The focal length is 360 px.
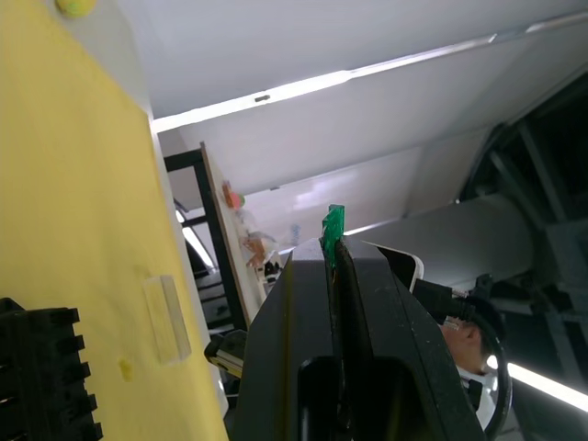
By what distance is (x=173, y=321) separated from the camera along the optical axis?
14.63 inches

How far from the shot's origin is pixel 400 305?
6.6 cm

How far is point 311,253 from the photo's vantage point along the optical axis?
86 millimetres

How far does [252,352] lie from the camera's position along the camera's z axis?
0.209 ft

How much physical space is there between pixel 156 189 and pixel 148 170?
0.030m

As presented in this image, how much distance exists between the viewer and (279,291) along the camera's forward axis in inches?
2.93

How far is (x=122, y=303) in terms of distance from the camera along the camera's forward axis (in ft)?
1.040

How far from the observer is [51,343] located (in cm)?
16.8

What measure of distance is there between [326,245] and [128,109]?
1.623 ft

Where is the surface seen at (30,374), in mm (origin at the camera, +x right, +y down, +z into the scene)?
(-119, 71, 161)

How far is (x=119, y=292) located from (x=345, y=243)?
29.0 centimetres

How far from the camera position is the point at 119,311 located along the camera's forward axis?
1.009ft

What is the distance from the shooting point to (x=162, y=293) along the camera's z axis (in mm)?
376

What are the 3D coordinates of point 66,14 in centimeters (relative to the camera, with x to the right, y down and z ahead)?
(-24.5, -22.1, 38.4)

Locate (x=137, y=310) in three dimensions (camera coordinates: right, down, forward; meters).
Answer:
(-0.148, 0.087, 0.341)
